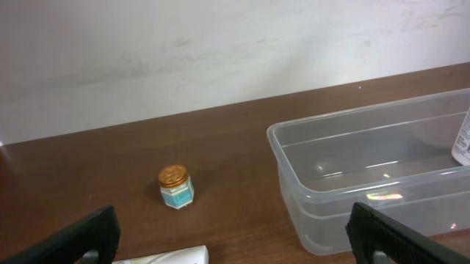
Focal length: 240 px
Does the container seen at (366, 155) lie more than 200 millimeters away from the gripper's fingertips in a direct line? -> Yep.
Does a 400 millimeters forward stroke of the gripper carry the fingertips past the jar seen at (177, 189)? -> Yep.
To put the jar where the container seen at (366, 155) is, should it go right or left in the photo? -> right
